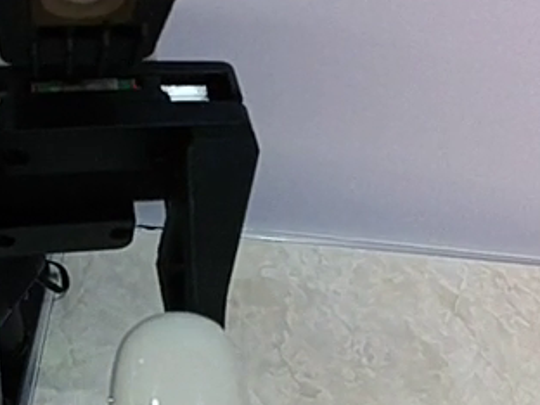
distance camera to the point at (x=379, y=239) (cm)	71.6
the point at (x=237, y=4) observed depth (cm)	50.1
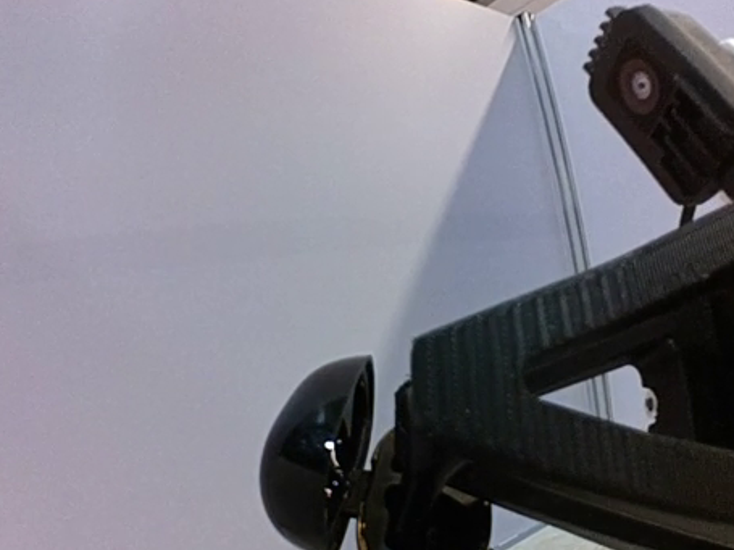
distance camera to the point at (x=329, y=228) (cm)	71.4
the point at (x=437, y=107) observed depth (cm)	85.1
